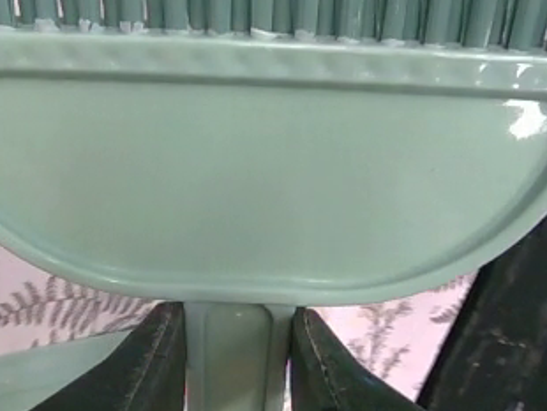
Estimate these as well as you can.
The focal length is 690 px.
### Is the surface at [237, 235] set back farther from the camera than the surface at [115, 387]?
Yes

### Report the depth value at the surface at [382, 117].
4.5 inches

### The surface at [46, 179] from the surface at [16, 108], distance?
0.5 inches

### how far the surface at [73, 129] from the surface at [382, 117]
2.0 inches

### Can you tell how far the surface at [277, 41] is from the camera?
4.2 inches

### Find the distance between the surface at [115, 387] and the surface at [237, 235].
1.5 inches

